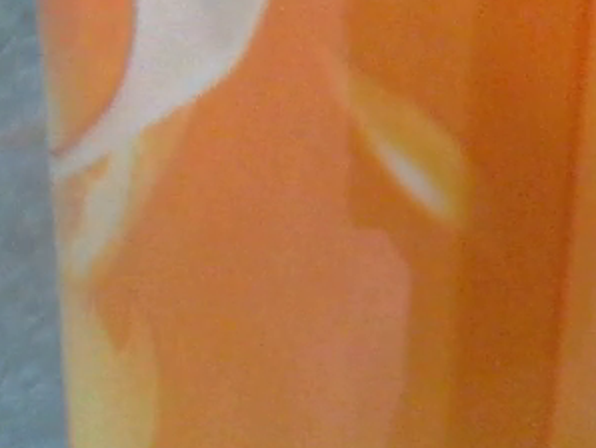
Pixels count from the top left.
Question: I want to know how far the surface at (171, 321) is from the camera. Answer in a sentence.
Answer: The distance from the camera to the surface at (171, 321) is 2.3in.

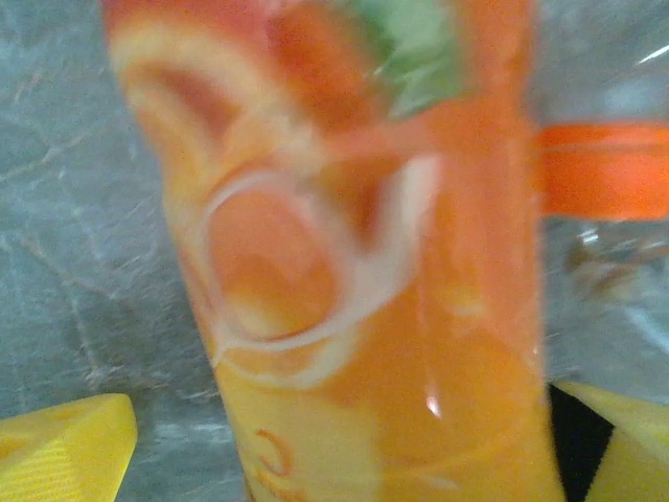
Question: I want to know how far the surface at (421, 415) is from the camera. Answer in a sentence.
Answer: The distance from the camera to the surface at (421, 415) is 2.7in.

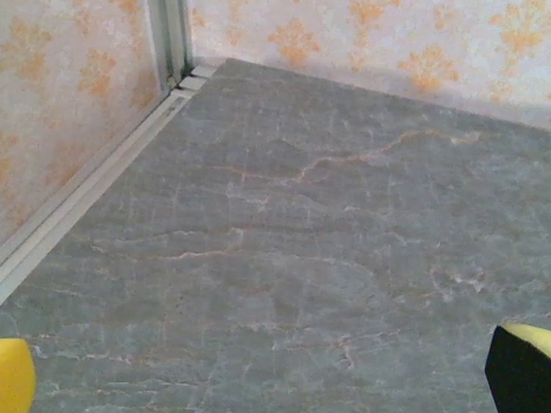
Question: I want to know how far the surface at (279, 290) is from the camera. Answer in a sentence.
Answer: The distance from the camera to the surface at (279, 290) is 12.9in.

